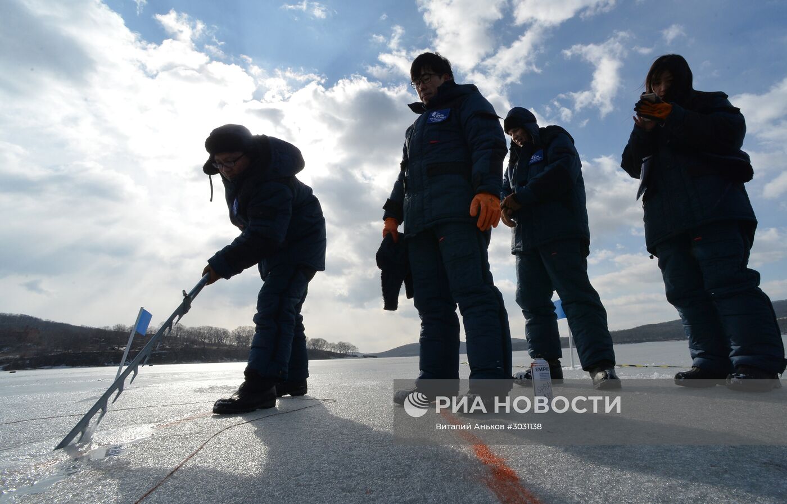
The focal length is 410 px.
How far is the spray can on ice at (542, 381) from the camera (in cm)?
192.2
